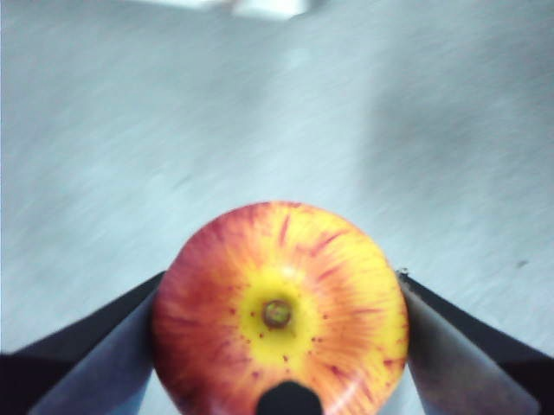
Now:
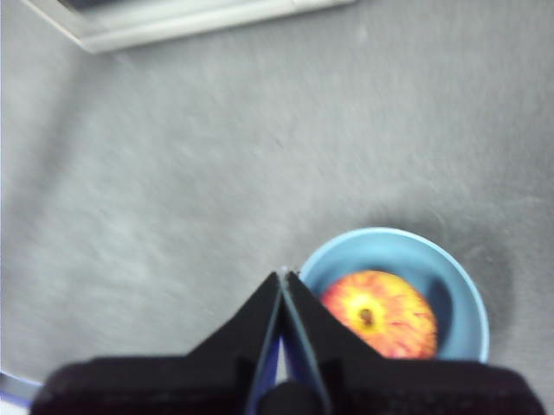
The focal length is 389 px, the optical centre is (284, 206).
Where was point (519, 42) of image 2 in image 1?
[482, 135]
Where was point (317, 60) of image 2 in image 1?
[247, 76]
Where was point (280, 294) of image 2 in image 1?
on the gripper
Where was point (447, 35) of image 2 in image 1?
[407, 97]
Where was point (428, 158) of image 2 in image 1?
hidden
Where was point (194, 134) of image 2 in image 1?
[75, 133]
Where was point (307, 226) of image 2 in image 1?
hidden
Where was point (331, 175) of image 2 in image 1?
hidden
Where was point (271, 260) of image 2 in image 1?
hidden
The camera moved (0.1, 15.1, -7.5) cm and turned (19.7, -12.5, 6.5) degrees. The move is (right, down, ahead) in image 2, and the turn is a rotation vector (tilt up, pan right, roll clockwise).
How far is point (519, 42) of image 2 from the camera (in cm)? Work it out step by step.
Same point in image 1: (482, 135)
Lens distortion: small
With the camera's turn undone = (482, 135) rotated by (-19.7, 12.5, -6.5) degrees = (597, 239)
Disparity in y = 239 − 42 = 197 px
Pixels from centre = 239 − 206 = 33 px
Depth = (focal length × move down − pixels from centre × move ahead) / disparity = (389 × 15.1 − 33 × (-7.5)) / 197 = (5873.9 − (-247.5)) / 197 = 6121.4 / 197 = 31.1 cm
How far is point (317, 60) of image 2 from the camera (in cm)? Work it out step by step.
Same point in image 1: (247, 76)
Lens distortion: small
With the camera's turn undone = (247, 76) rotated by (-19.7, 12.5, -6.5) degrees = (326, 214)
Disparity in y = 214 − 60 = 154 px
Pixels from centre = 214 − 206 = 8 px
Depth = (focal length × move down − pixels from centre × move ahead) / disparity = (389 × 15.1 − 8 × (-7.5)) / 154 = (5873.9 − (-60)) / 154 = 5933.9 / 154 = 38.5 cm
